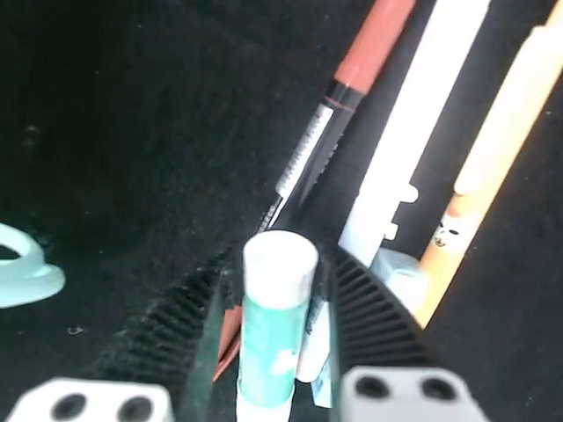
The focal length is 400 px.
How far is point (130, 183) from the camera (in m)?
0.127
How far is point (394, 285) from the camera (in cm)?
12.9
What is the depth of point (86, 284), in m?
0.141
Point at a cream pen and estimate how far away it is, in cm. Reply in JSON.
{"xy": [492, 158], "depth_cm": 12.3}
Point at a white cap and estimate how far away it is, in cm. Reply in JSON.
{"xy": [280, 271], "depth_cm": 11.4}
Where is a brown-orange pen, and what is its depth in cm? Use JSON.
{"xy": [353, 89], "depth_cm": 11.5}
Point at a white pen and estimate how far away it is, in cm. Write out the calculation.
Location: (413, 133)
Opposite edges: (389, 116), (431, 133)
Size in the image = sqrt((431 - 389)**2 + (133 - 116)**2) = 45 px
Real size ~ 1.3 cm
Depth = focal length * real size / size in the image = 400 * 1.3 / 45 = 11.6 cm
